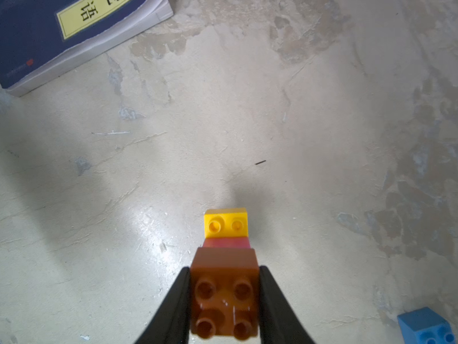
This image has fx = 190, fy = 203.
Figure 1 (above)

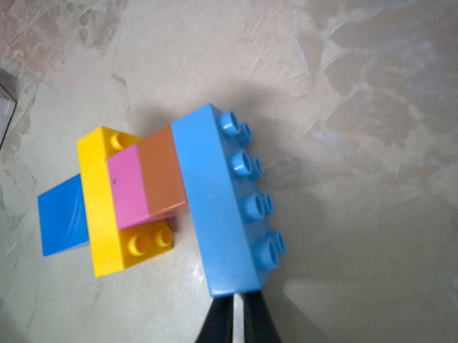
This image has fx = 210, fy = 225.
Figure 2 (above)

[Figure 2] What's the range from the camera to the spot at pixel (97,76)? Roughly 6.3 inches from the viewpoint.
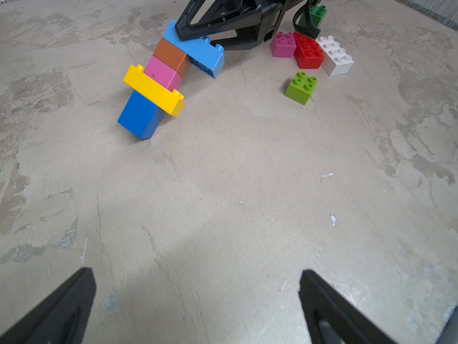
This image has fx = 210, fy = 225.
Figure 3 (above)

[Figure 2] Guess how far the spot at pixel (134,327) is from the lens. It's roughly 5.0 inches from the lens.
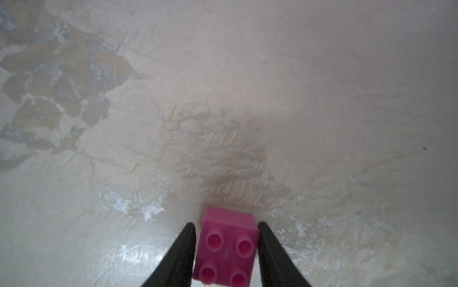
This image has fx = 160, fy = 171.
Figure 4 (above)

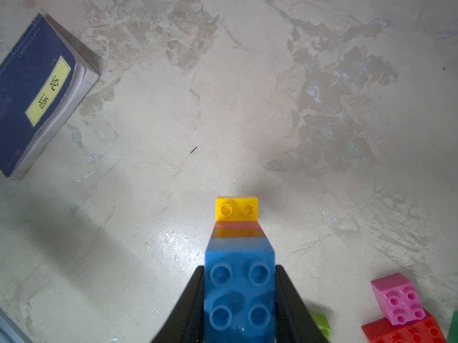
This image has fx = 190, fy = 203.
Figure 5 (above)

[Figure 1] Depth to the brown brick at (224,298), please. 3.4 inches, roughly.
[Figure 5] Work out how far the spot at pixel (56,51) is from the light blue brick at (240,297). They're about 14.5 inches apart.
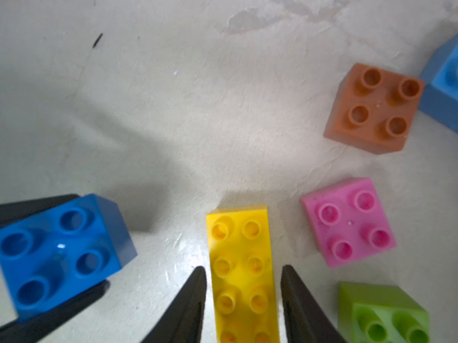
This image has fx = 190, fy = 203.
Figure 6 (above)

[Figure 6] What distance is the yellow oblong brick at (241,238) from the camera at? Roughly 3.7 inches from the viewpoint.
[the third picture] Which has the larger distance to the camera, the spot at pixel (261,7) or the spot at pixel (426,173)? The farther one is the spot at pixel (426,173).
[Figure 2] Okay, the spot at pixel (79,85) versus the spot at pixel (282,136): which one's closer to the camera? The nearer one is the spot at pixel (282,136).
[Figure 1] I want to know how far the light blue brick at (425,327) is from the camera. It's 7.1 inches away.
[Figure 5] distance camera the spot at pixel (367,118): It's about 8.2 inches away.
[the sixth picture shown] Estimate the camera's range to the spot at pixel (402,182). Roughly 3.9 inches from the viewpoint.
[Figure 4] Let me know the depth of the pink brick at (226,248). About 3.4 inches.
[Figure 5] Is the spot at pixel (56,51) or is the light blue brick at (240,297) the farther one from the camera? That's the spot at pixel (56,51).
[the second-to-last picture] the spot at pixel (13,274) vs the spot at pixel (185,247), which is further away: It would be the spot at pixel (13,274).
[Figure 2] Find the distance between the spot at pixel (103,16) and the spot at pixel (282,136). They're about 6.6 inches apart.
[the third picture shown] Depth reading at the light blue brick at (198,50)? Maybe 8.3 inches.
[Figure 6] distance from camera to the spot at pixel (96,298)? It's 3.3 inches away.
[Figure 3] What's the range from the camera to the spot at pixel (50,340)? The depth is 2.6 inches.
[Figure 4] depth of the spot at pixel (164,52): It's about 4.3 inches away.
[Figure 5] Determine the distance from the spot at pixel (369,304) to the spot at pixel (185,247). That's roughly 8.5 inches.
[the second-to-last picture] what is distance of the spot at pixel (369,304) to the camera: I'd say 8.0 inches.
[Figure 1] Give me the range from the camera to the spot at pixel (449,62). It's about 7.9 inches away.
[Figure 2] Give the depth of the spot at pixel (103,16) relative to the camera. The camera is 6.4 inches from the spot at pixel (103,16).
